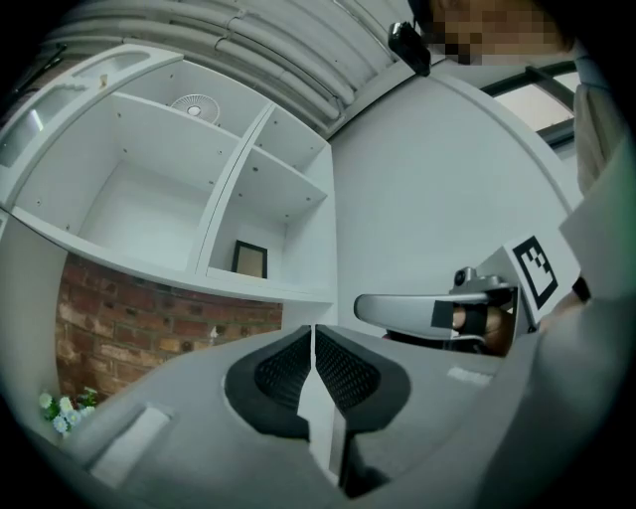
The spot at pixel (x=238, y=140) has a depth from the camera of 27.4cm.
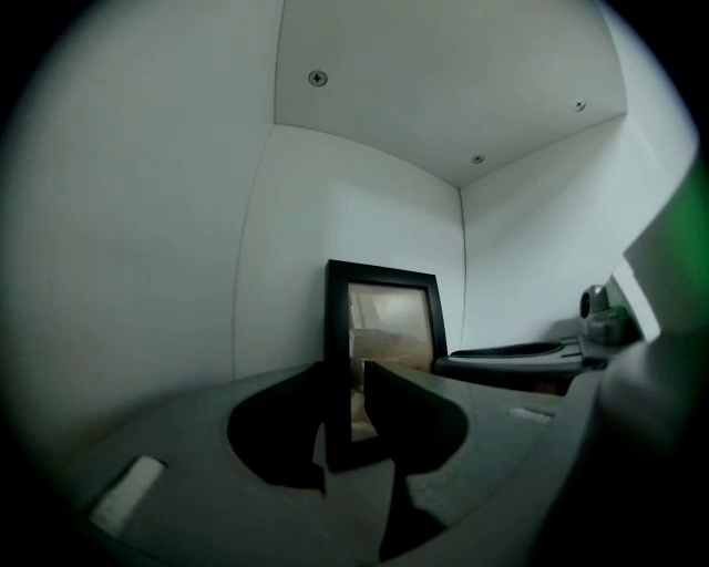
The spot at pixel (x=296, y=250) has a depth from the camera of 13.2cm.
